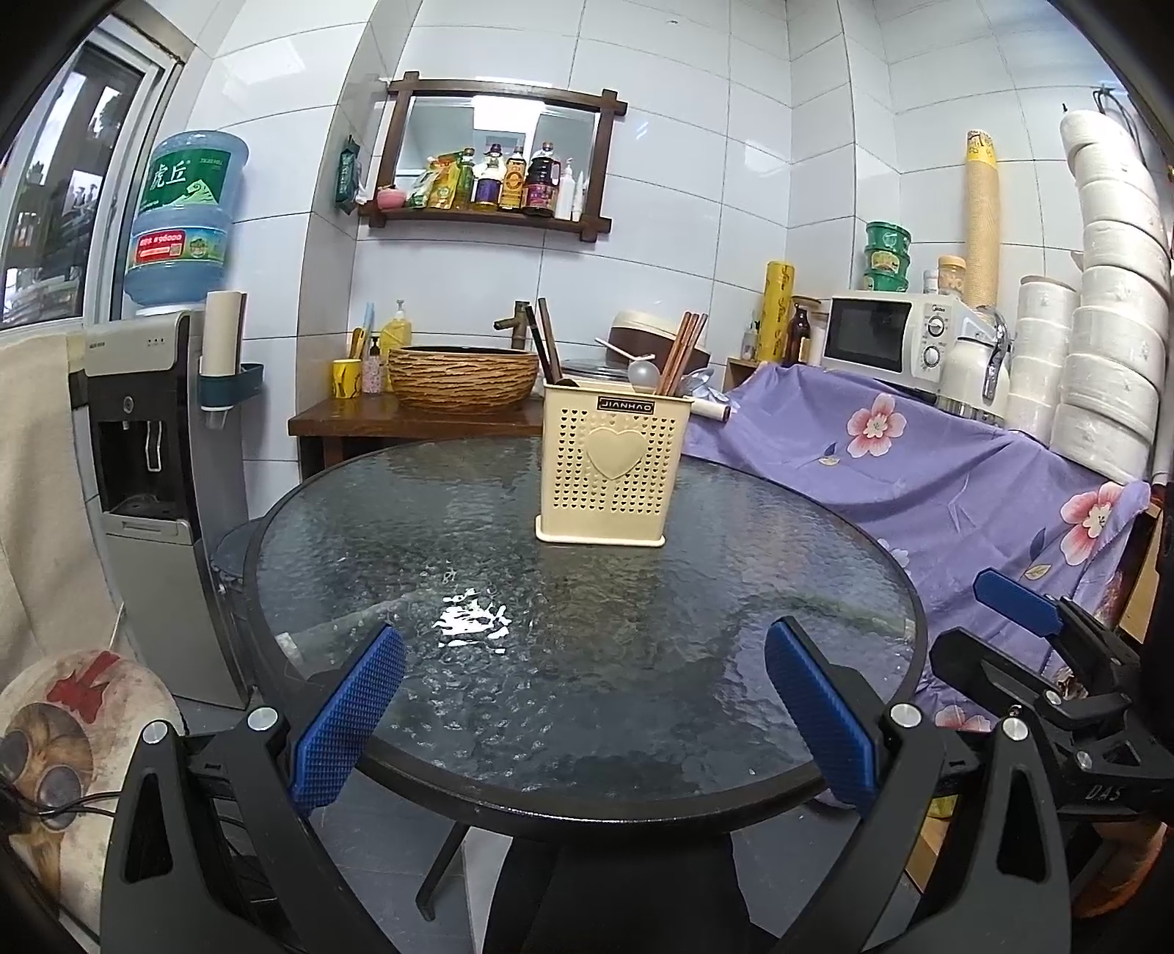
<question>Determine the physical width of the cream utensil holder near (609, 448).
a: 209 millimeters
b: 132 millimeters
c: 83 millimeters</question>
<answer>b</answer>
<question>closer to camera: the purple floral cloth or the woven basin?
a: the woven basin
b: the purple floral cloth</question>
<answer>b</answer>
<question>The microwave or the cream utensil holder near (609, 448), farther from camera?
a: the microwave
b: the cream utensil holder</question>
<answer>a</answer>
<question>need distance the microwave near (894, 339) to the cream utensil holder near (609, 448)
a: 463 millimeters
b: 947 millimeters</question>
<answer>b</answer>
